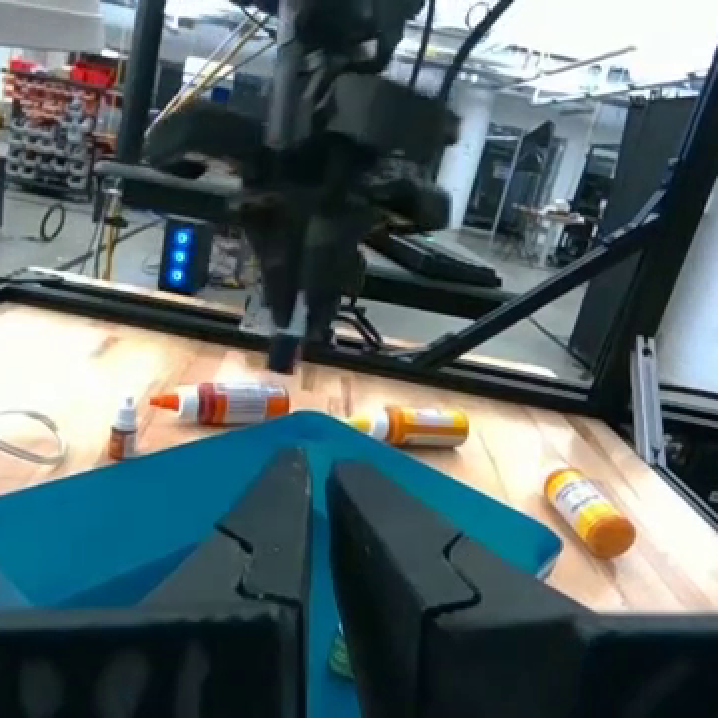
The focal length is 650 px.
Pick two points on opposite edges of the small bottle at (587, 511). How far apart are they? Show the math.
Actual size ≈ 9.7 cm
Opposite edges: (551, 473), (625, 551)
Apparent size = √((625 - 551)² + (551 - 473)²) = 108 px
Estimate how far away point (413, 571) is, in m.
0.07
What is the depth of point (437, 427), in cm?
66.2
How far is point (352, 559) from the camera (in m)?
0.09
